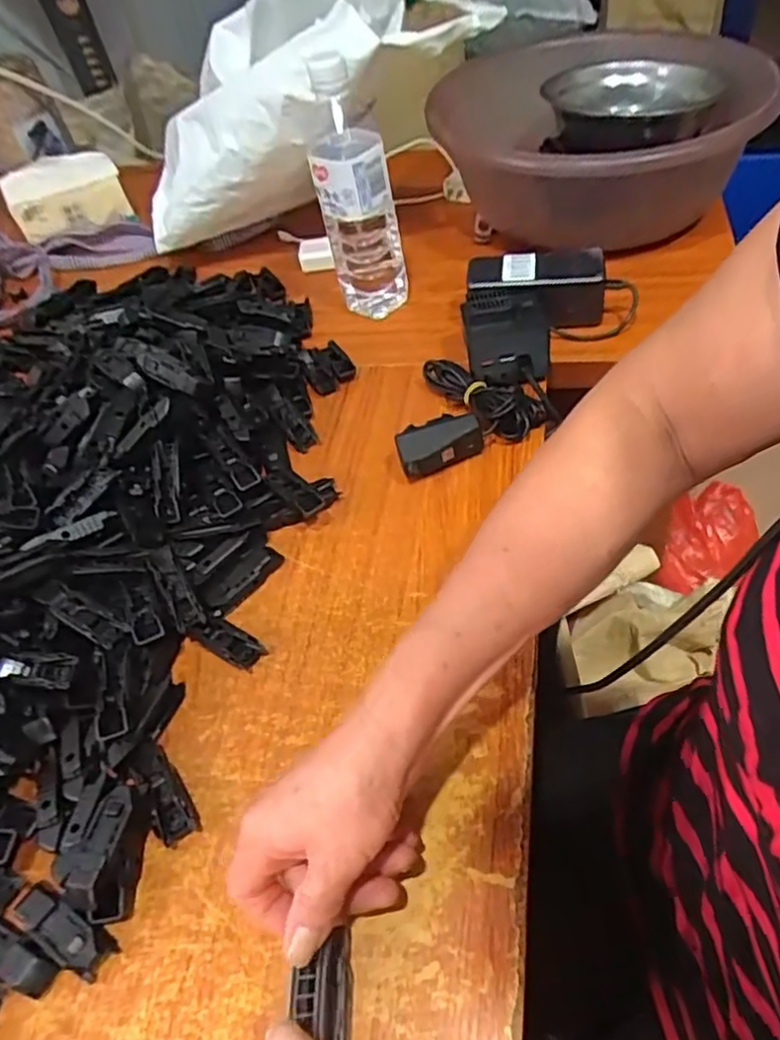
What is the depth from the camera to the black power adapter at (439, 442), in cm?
53.4
